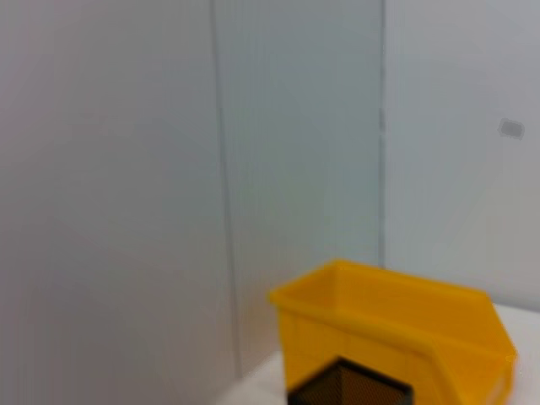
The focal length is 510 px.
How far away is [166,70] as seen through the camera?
0.49 meters

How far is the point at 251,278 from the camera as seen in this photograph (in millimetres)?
614

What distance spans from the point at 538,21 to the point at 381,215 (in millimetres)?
372

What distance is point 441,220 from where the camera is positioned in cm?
85.5

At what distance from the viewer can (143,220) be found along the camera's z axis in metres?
0.48

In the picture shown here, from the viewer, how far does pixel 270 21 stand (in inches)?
23.72

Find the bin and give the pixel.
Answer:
(396, 329)

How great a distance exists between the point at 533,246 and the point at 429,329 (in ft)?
1.00

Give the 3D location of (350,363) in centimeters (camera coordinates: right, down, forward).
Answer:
(7.4, 13.6, 44.4)

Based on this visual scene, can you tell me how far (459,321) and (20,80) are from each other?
1.583ft

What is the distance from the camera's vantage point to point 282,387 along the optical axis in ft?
2.00

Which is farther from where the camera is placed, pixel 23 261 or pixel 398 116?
pixel 398 116

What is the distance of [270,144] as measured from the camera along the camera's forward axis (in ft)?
2.05

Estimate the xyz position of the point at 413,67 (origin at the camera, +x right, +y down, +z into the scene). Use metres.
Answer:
(0.240, -0.222, 0.831)

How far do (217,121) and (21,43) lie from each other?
0.697 feet

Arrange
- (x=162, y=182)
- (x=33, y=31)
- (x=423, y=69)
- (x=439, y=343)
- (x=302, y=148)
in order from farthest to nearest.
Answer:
(x=423, y=69), (x=302, y=148), (x=439, y=343), (x=162, y=182), (x=33, y=31)

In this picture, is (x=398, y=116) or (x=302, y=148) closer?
(x=302, y=148)

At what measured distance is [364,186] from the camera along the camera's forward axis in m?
0.84
